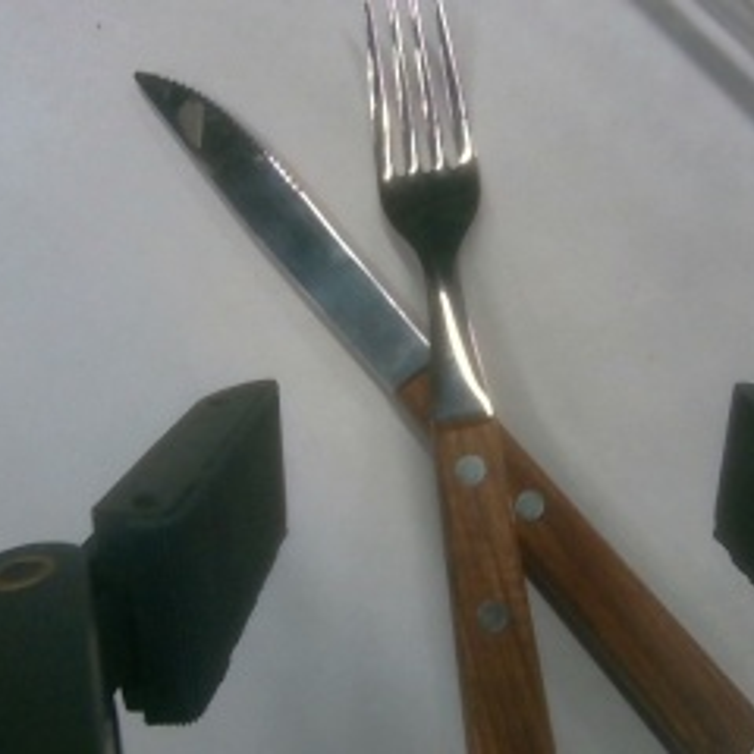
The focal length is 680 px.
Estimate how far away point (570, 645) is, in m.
0.14
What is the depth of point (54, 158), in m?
0.17
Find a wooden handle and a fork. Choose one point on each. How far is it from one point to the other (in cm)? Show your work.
Wooden handle: pixel (692, 705), depth ≈ 12.8 cm
Fork: pixel (428, 177), depth ≈ 16.5 cm
Offset in the image plane ≈ 12.1 cm
Depth offset = 16.5 - 12.8 = 3.7 cm
Total distance = sqrt(offset in the image plane^2 + depth offset^2) = sqrt(12.1^2 + 3.7^2) = 12.7 cm
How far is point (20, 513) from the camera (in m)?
0.15
